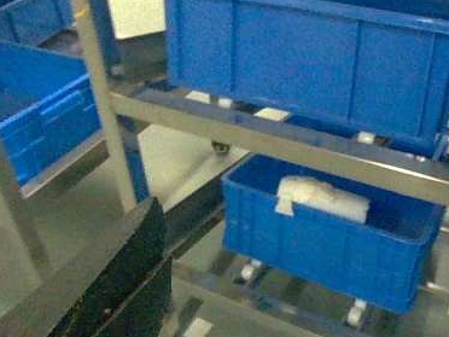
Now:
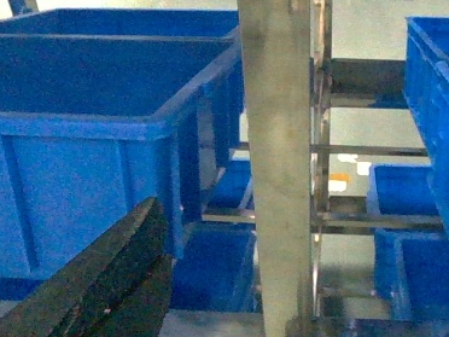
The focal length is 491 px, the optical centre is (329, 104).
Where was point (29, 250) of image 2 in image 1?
[349, 104]
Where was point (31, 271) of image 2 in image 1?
[347, 118]
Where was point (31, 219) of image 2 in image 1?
[357, 82]
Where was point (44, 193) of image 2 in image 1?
[371, 66]
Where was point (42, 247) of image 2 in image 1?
[358, 104]
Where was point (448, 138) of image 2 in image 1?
out of view
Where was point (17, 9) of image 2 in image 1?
out of view
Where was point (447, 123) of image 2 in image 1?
out of view
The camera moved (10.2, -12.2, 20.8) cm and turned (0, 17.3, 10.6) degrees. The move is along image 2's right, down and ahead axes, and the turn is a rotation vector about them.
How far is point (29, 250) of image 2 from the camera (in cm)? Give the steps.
Same point in image 1: (349, 104)
Lens distortion: small
Corrected for the turn = (349, 104) rotated by (0, -17.3, -10.6) degrees = (198, 114)
Parallax in x = 198 - 29 = 169 px
Pixels from centre = 198 - 329 = -131 px
Depth = (focal length * move right - pixels from centre * move ahead) / parallax = (491 * 10.2 - (-131) * 20.8) / 169 = (5008.2 - (-2724.8)) / 169 = 7733 / 169 = 45.8 cm
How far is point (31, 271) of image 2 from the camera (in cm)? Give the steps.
Same point in image 1: (347, 118)
Lens distortion: small
Corrected for the turn = (347, 118) rotated by (0, -17.3, -10.6) degrees = (199, 129)
Parallax in x = 199 - 31 = 168 px
Pixels from centre = 199 - 329 = -130 px
Depth = (focal length * move right - pixels from centre * move ahead) / parallax = (491 * 10.2 - (-130) * 20.8) / 168 = (5008.2 - (-2704)) / 168 = 7712.2 / 168 = 45.9 cm
